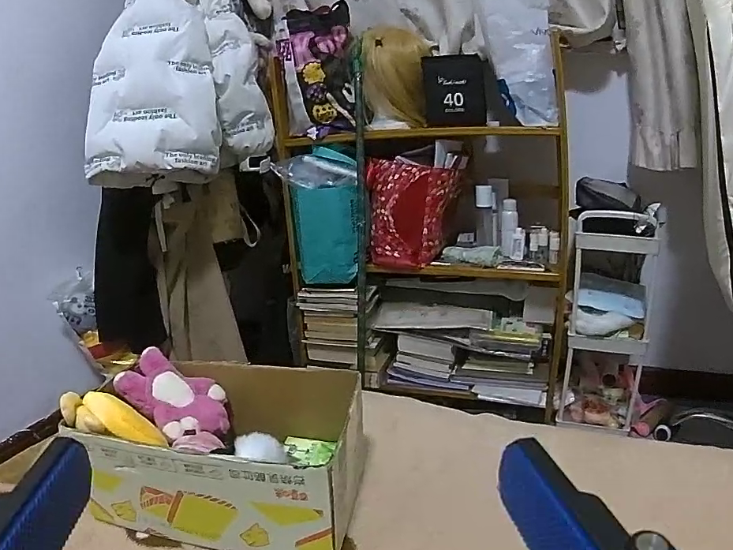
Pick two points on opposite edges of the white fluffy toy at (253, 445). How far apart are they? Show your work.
Physical size ≈ 4.0 cm
Endpoints: (233, 444), (285, 449)
Apparent size = sqrt((285 - 233)^2 + (449 - 444)^2) = 52 px
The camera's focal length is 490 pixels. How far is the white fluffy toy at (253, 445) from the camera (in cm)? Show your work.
Distance from the camera = focal length * physical size / apparent size = 490 * 4.0 / 52 = 37.7 cm
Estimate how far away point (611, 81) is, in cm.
98.4
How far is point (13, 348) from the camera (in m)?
1.20
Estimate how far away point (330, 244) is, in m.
1.16
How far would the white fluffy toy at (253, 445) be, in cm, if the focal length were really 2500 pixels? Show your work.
Distance from the camera = focal length * physical size / apparent size = 2500 * 4.0 / 52 = 192.3 cm
